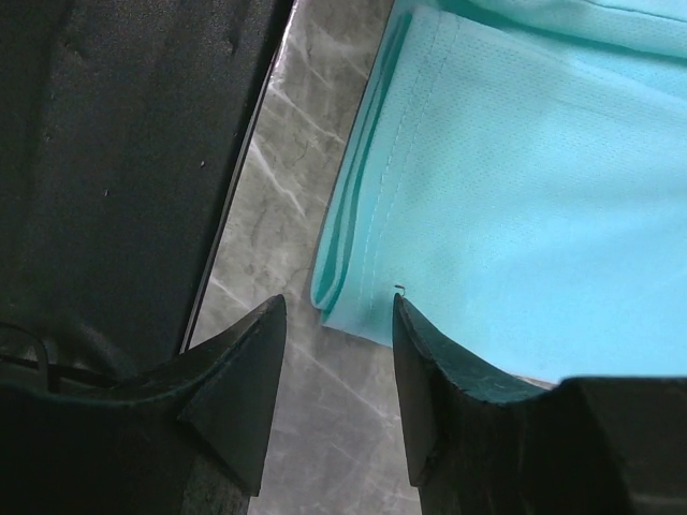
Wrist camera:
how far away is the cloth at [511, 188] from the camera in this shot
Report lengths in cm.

Around 16.3 cm

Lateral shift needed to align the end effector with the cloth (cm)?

Right 6.7 cm

